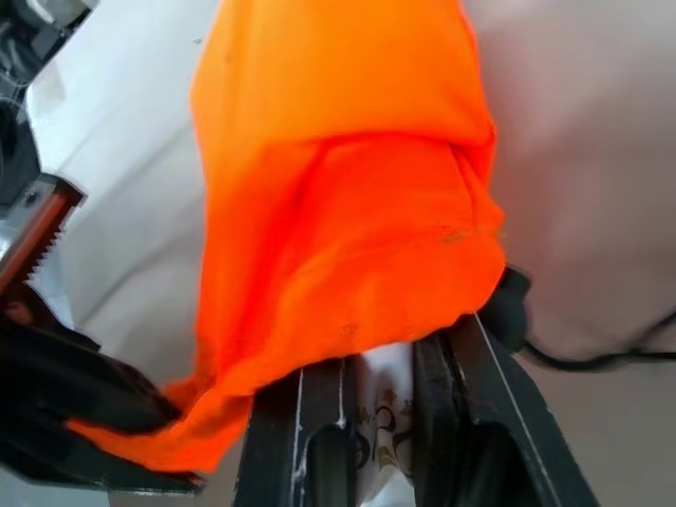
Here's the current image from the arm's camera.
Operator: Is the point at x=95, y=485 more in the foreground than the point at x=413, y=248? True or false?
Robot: False
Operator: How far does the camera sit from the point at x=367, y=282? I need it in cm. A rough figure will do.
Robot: Approximately 6 centimeters
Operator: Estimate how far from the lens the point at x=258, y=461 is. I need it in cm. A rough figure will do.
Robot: Approximately 6 centimeters
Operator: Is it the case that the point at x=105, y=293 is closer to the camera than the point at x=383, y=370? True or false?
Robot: False
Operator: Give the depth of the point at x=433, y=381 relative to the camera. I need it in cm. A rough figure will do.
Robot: Approximately 6 centimeters
